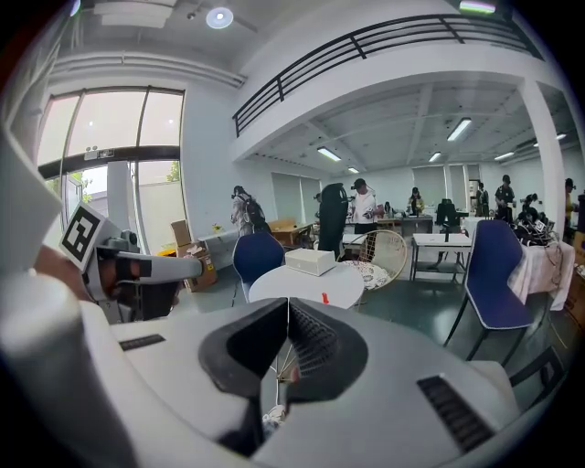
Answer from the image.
Figure out the depth difference between the spot at pixel <286, 130> and the closer spot at pixel <213, 294>
Measure in m.
=> 0.27
The spot at pixel <257, 201> closer than 9 m to the lens?
=> Yes
If you measured from the camera, would the spot at pixel <344, 154> or the spot at pixel <188, 164> be closer?
=> spot at pixel <188, 164>
How do the spot at pixel <243, 241> and the spot at pixel <175, 150> compare, which is closer to the camera?
=> spot at pixel <243, 241>
